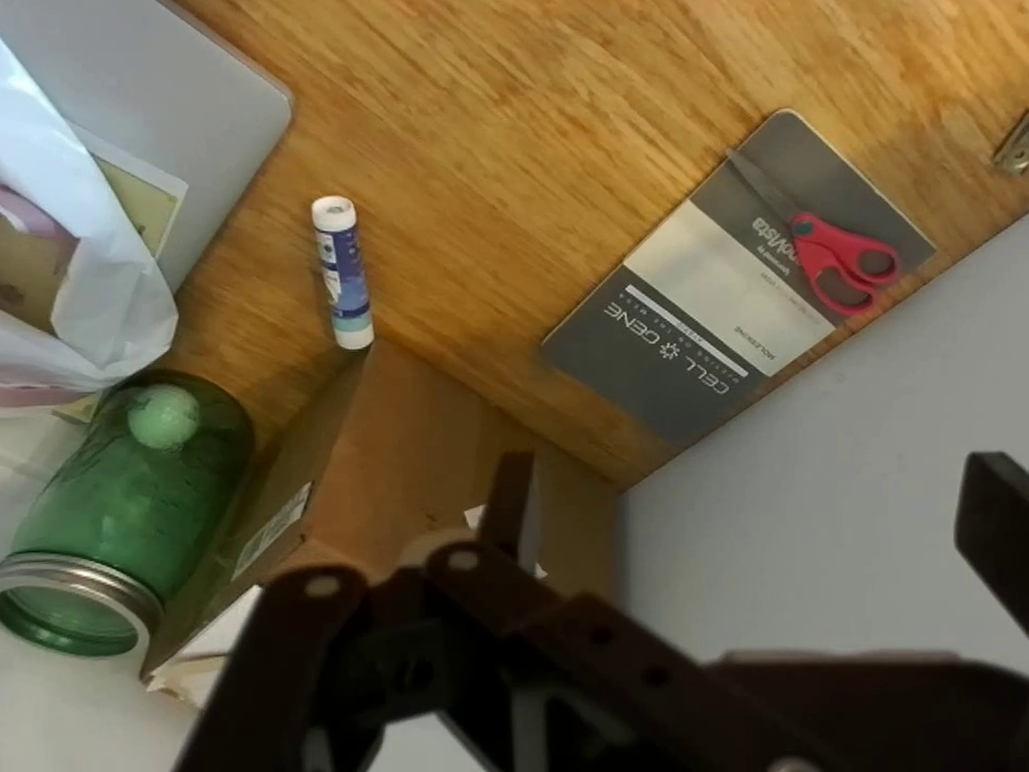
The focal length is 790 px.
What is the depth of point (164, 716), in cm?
49.7
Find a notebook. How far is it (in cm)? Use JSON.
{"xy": [651, 354], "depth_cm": 50.2}
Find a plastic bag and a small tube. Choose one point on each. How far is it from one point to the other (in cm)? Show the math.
Plastic bag: at (116, 257), depth ≈ 41.0 cm
Small tube: at (345, 272), depth ≈ 44.2 cm
Gap in the image plane ≈ 10.9 cm
Depth gap = 44.2 - 41.0 = 3.2 cm
Distance = √(gap in the image plane² + depth gap²) = √(10.9² + 3.2²) = 11.4 cm
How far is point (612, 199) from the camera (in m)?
0.436
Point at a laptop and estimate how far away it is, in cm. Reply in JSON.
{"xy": [223, 86], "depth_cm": 38.5}
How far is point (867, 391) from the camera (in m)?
0.464
